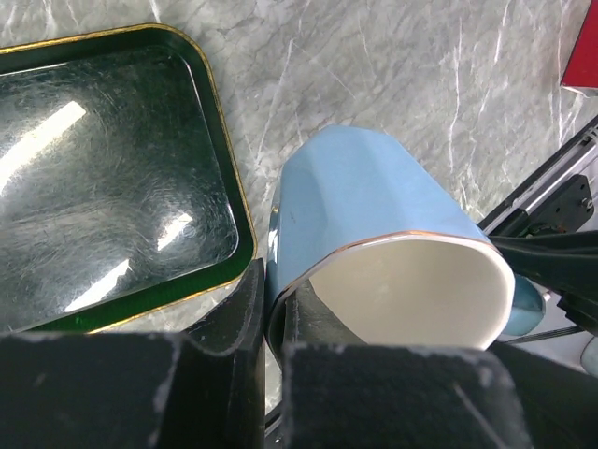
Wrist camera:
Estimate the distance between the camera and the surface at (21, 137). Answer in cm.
In this image, the depth of the surface at (21, 137) is roughly 22.2 centimetres.
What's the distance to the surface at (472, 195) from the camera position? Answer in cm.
The z-distance from the camera to the surface at (472, 195) is 37.7 centimetres.
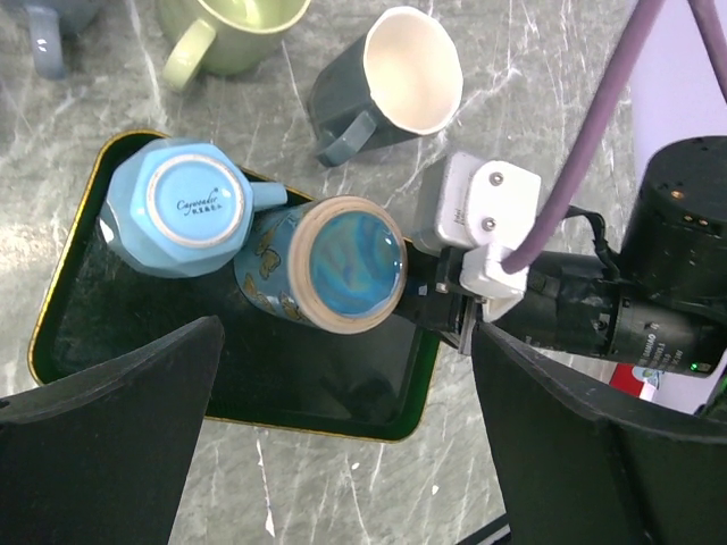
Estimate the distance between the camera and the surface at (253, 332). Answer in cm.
In this image, the depth of the surface at (253, 332) is roughly 35.5 centimetres.
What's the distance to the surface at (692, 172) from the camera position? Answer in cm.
The z-distance from the camera to the surface at (692, 172) is 17.4 centimetres.
